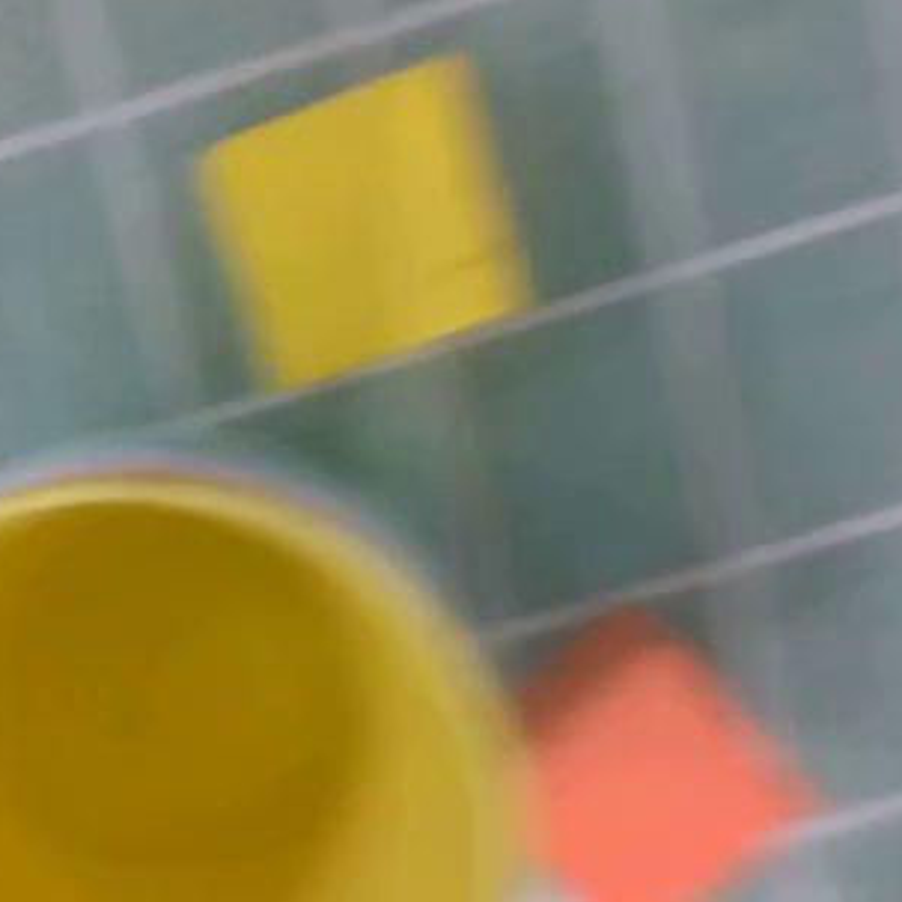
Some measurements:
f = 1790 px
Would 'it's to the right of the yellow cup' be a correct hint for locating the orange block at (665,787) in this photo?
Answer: Yes.
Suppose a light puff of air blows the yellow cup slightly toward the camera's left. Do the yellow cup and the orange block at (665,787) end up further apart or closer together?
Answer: Further apart.
